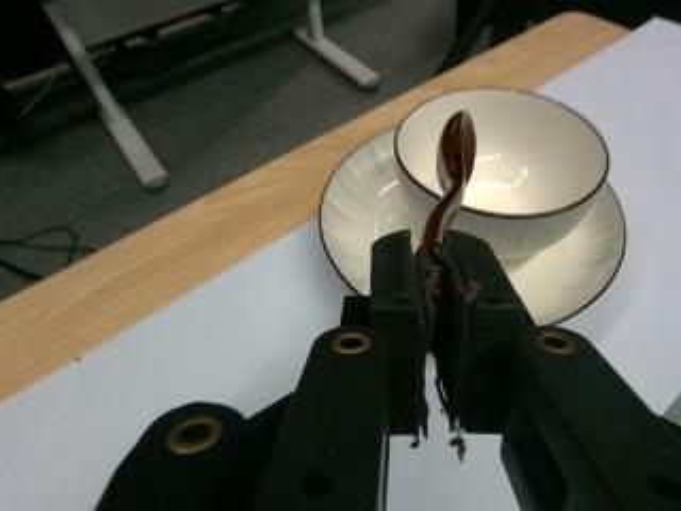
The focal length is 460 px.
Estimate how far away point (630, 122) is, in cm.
37.8
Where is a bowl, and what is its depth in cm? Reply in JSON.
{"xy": [507, 160], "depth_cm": 29.3}
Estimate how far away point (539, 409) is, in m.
0.064
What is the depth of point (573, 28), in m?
0.517
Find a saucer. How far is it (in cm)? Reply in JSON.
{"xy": [571, 273], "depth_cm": 26.3}
